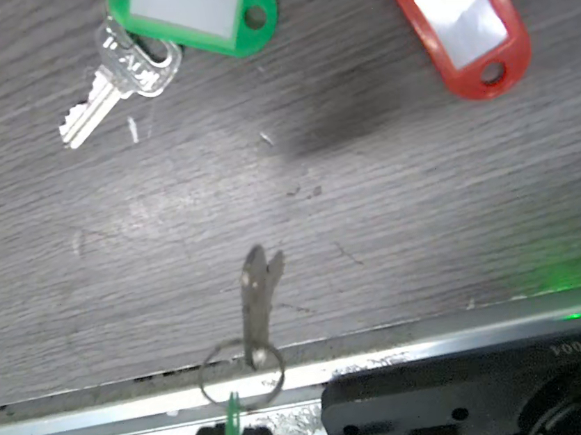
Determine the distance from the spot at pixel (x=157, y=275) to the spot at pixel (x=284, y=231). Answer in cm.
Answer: My estimate is 5.3 cm.
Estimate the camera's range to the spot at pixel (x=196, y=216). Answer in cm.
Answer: Roughly 16.2 cm from the viewpoint.
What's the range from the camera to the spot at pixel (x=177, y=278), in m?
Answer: It's 0.176 m away.
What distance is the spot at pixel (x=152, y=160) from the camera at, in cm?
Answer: Maybe 15.2 cm.
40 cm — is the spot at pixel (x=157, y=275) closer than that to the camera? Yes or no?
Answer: yes
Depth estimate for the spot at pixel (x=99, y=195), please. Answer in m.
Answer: 0.161 m from the camera.
